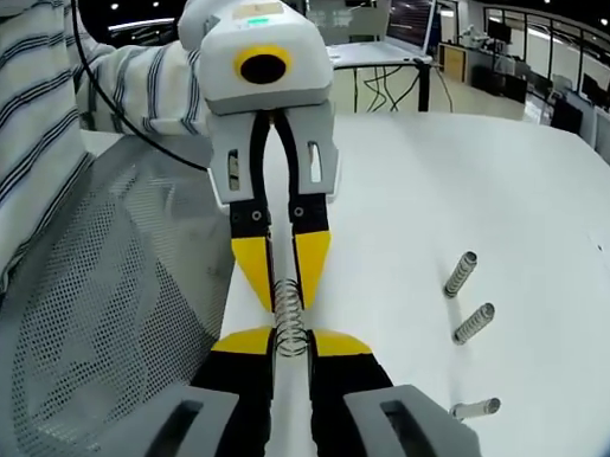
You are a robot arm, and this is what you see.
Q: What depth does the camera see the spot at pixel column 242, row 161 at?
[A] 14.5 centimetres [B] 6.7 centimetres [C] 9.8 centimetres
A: A
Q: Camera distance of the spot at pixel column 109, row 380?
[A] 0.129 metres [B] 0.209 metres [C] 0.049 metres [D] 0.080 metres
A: A
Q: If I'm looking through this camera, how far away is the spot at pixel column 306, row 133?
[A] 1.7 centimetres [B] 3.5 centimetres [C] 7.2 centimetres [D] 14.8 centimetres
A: D
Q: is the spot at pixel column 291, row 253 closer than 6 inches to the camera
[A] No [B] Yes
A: A
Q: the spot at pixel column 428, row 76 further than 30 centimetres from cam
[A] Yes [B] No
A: A
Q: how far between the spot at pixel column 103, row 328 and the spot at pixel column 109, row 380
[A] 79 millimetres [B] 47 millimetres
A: B
